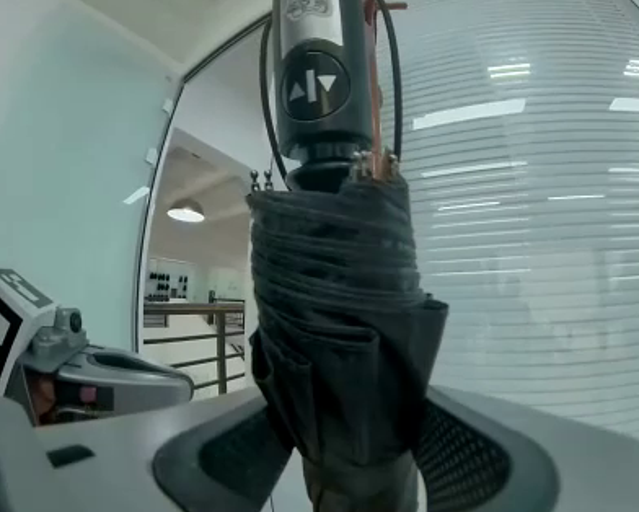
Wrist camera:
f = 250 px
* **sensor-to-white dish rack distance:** Not in this picture.
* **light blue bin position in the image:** Not in this picture.
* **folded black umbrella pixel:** (338,330)
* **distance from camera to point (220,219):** 3.370 m.
